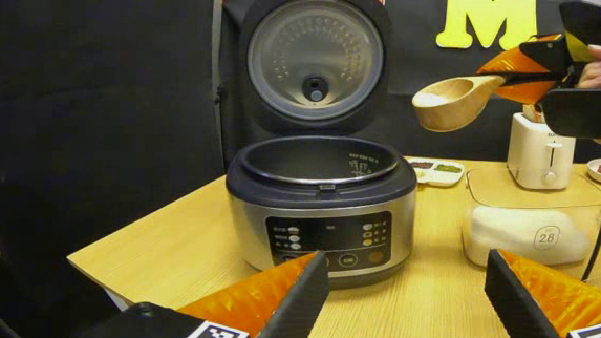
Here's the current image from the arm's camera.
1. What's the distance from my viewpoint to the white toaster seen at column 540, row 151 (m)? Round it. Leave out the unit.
0.54
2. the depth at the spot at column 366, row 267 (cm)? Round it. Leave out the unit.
34
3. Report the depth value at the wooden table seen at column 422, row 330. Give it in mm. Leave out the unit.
288
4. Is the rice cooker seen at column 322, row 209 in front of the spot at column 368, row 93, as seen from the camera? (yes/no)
Yes
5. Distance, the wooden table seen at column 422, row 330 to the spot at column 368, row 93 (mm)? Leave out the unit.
369
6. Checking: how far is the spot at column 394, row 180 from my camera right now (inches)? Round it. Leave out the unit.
14
